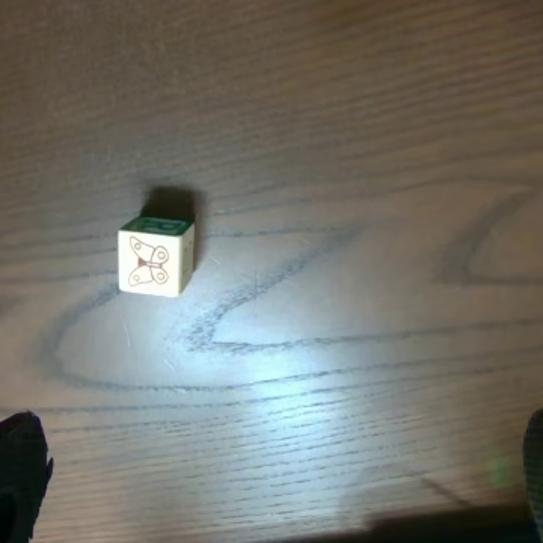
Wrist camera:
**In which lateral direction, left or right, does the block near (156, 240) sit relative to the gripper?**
Left

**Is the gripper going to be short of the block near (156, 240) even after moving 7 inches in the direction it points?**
No

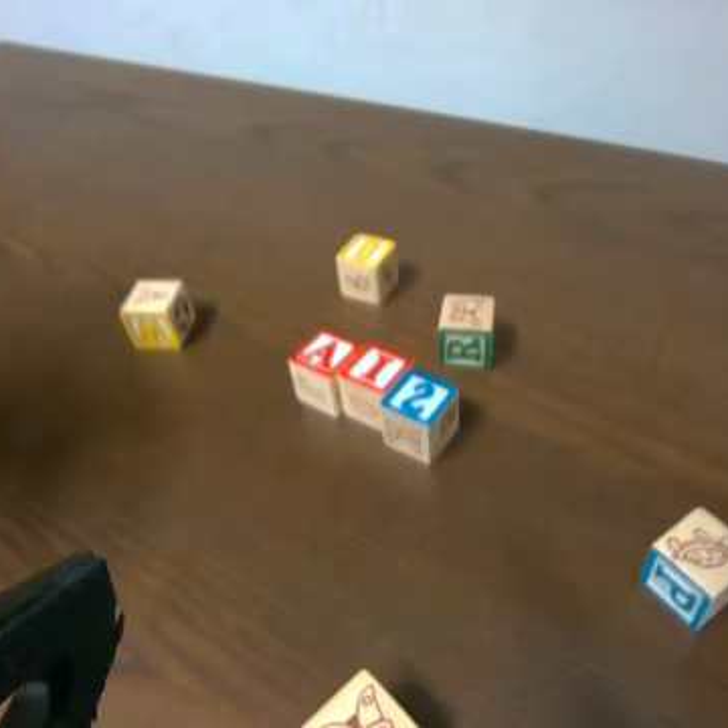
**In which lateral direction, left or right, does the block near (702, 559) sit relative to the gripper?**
Right

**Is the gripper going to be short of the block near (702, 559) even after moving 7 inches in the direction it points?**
No

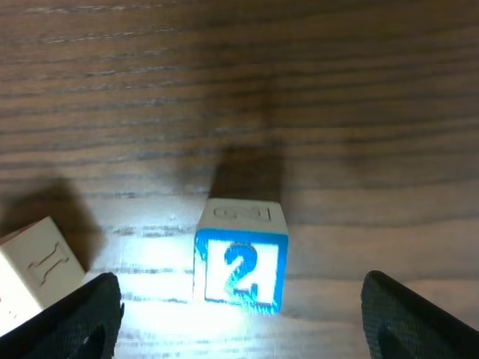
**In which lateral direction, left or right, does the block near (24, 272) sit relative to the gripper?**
Left

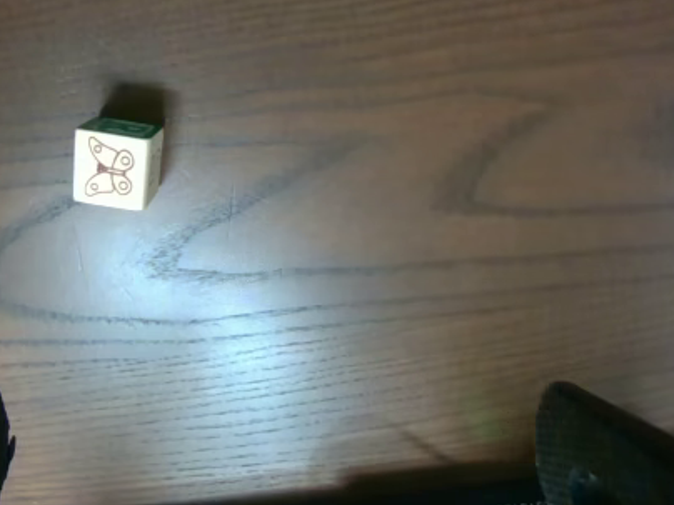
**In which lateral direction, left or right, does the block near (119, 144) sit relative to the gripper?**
Left

